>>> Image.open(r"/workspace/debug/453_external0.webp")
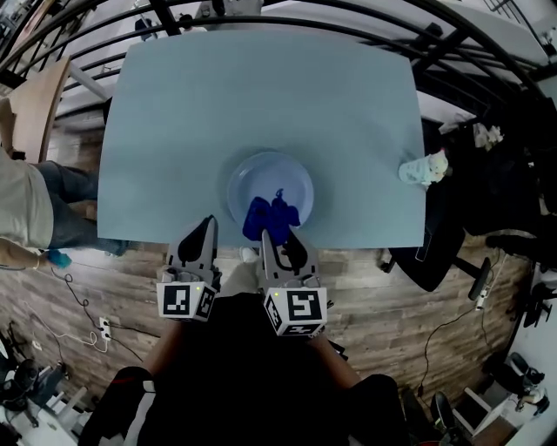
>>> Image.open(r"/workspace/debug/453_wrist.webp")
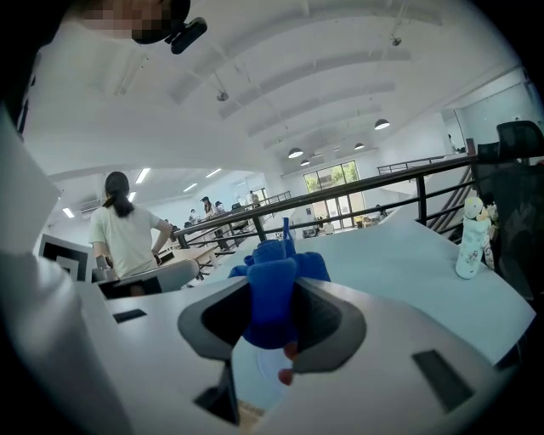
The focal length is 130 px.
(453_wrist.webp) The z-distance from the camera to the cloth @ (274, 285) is 0.3 ft.
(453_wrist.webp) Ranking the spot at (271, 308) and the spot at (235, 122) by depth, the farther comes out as the spot at (235, 122).
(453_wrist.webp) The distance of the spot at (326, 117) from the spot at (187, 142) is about 16.3 ft.
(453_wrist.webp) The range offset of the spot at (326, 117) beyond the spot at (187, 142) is 6.4 ft.
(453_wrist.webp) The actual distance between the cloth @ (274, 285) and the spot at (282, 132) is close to 18.9 ft.
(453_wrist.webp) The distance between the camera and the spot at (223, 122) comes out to 11.0 ft.
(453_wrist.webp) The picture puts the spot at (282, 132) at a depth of 15.7 ft.
